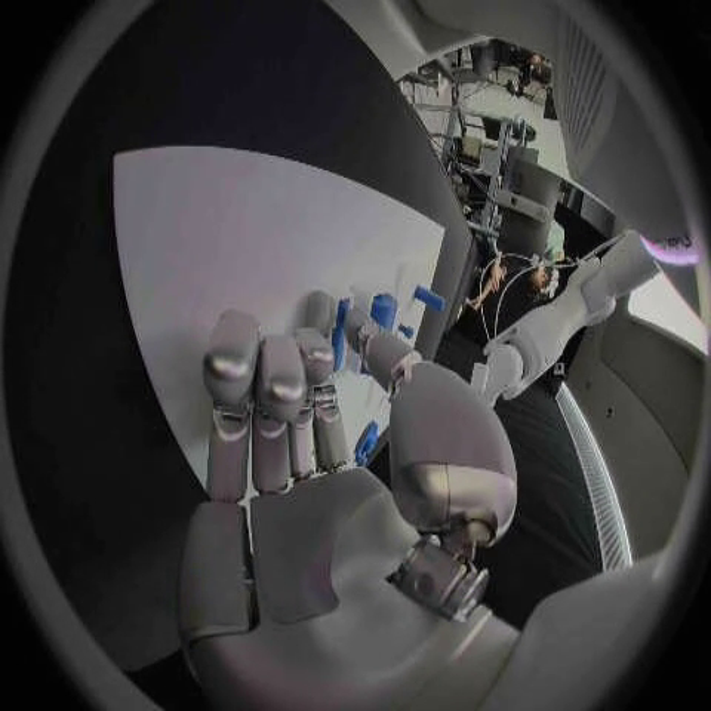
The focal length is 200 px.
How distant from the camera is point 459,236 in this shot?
445 mm

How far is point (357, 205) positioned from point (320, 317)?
0.075 metres

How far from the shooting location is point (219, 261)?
80 millimetres

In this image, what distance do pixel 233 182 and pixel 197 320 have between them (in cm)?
5.5

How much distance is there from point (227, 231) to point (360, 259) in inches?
4.32

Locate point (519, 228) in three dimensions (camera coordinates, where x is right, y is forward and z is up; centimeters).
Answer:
(101.9, 86.3, 60.8)

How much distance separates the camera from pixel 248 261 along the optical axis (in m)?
0.091

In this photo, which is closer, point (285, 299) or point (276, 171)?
point (276, 171)

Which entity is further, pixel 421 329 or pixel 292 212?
pixel 421 329

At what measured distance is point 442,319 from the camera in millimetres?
581

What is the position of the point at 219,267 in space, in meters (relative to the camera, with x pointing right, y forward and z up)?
(-0.062, 0.081, 0.033)

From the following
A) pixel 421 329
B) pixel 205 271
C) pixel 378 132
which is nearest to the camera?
pixel 205 271

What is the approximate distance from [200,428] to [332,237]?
132mm

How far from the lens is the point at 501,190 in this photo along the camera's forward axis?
0.851 m

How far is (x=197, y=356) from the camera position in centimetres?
8.6

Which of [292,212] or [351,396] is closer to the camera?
[292,212]

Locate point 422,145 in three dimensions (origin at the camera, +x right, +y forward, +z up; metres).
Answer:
(0.083, 0.173, 0.192)

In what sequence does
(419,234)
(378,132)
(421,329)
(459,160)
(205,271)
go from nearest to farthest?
1. (205,271)
2. (378,132)
3. (419,234)
4. (421,329)
5. (459,160)

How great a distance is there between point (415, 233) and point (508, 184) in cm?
130.5

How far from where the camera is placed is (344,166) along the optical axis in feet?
0.370

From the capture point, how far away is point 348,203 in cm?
12.9

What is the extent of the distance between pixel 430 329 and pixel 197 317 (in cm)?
49.4

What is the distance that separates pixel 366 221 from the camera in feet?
0.492
